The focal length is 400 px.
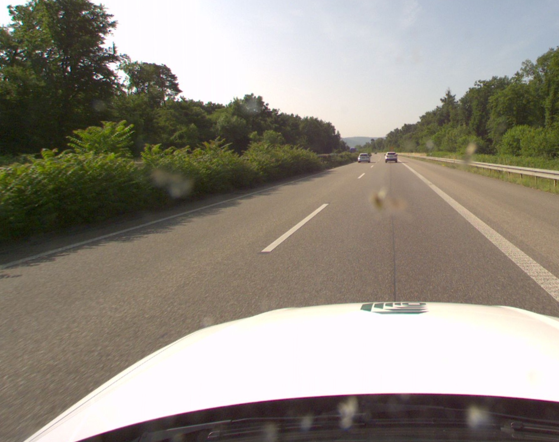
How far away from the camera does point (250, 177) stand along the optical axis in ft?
59.7

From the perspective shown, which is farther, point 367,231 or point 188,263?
point 367,231

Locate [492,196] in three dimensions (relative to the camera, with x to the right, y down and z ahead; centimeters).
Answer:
(704, -68, 1216)

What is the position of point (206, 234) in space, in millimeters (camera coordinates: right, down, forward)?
(-1293, 211, 8602)

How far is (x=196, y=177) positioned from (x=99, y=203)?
168 inches

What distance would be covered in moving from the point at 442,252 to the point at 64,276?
16.6 feet

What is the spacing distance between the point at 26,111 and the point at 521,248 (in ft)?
166

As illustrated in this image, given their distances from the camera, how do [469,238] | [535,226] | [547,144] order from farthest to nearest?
1. [547,144]
2. [535,226]
3. [469,238]

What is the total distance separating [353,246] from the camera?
257 inches

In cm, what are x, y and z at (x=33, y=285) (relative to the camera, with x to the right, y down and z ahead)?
(-279, 68, 597)

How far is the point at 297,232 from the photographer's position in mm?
8201

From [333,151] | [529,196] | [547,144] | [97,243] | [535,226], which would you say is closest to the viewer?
[535,226]

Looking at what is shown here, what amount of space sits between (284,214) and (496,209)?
5451 mm

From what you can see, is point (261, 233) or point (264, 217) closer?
point (261, 233)

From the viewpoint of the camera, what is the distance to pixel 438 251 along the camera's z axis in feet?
18.9

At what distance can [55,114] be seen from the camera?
52002mm

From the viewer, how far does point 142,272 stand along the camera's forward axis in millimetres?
6163

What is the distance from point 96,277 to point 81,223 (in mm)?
4378

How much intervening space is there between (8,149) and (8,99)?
478 cm

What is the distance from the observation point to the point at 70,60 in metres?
49.4

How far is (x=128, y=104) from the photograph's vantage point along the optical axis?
216 ft

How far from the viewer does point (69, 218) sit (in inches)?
381

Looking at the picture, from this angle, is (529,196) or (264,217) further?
(529,196)
